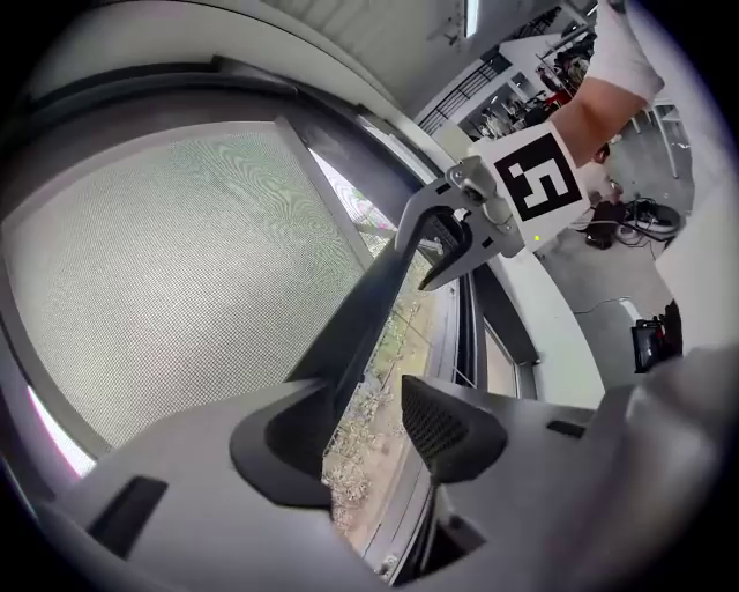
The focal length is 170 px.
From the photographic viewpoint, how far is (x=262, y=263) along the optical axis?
35.0 centimetres

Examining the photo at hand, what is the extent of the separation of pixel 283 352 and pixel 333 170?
0.563 metres

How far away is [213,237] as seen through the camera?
270 mm

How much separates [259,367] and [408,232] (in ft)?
1.174

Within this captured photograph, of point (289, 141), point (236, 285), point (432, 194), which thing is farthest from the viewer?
point (289, 141)

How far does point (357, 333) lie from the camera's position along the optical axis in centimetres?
12.0

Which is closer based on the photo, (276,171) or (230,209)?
(230,209)

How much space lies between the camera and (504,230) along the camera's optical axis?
0.133 metres

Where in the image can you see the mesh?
[173,267]

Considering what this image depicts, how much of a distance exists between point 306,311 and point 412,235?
0.328 meters

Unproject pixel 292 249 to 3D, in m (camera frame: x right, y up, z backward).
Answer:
(-0.192, 0.116, -0.419)

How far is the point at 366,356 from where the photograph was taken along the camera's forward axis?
0.118 metres

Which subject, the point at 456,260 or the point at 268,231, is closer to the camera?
the point at 456,260

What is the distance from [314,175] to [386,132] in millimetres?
1808

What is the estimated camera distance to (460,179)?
0.129m

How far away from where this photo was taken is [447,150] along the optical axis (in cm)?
206.2

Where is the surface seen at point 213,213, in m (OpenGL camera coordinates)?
(-0.319, 0.168, -0.270)

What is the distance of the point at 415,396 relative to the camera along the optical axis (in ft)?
0.268
